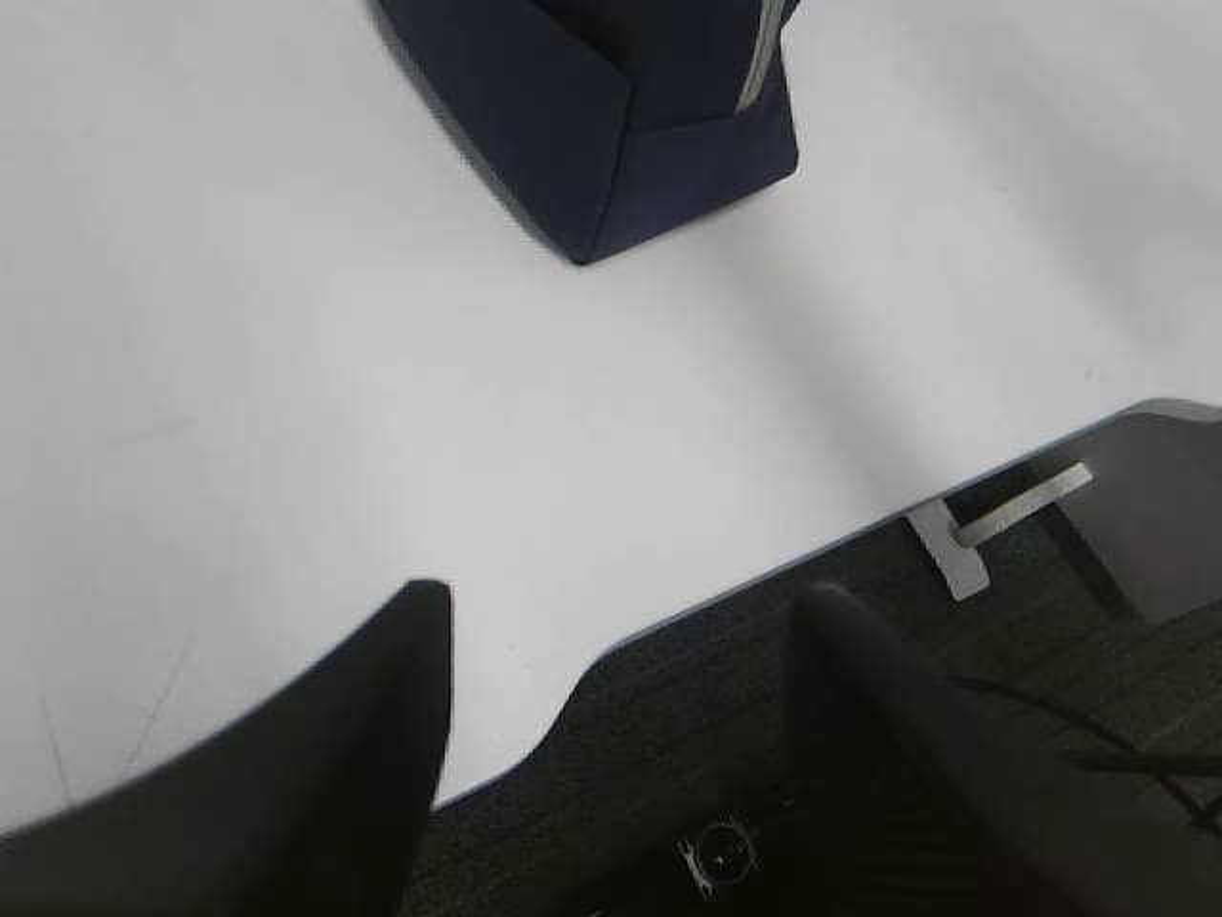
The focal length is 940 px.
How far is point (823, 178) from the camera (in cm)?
51.3
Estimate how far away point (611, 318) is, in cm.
45.0
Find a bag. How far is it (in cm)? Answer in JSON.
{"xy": [594, 98], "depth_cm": 38.3}
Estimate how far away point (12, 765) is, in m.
0.32
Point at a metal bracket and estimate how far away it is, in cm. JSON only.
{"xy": [974, 537], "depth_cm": 126.4}
